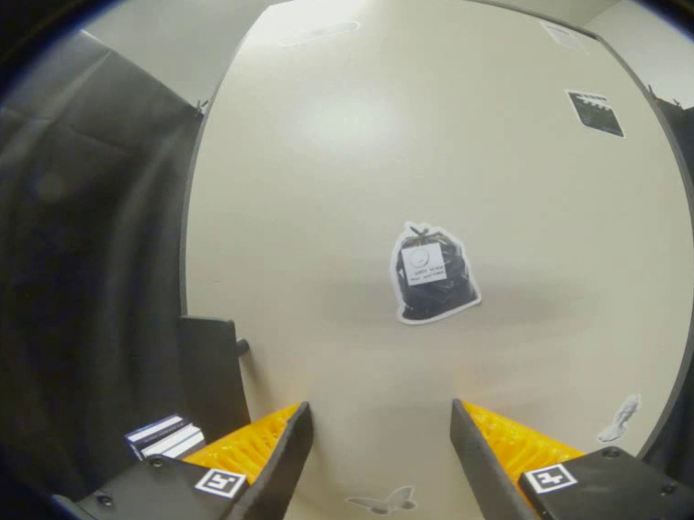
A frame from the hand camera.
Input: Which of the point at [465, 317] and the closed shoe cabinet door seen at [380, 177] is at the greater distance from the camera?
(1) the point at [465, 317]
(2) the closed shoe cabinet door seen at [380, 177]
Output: 2
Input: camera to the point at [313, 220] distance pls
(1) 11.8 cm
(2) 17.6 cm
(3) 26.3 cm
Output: 2
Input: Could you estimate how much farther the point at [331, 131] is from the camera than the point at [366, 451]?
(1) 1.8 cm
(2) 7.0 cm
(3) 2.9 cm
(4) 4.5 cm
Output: 4
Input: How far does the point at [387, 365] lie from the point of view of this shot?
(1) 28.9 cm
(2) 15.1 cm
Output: 2
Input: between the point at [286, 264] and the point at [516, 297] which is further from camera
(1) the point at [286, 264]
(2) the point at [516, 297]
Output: 1
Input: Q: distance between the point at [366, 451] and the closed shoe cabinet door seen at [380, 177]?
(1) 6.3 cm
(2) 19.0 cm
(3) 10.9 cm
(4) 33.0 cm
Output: 2
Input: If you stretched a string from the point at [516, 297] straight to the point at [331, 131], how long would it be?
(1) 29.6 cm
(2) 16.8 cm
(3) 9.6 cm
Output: 2
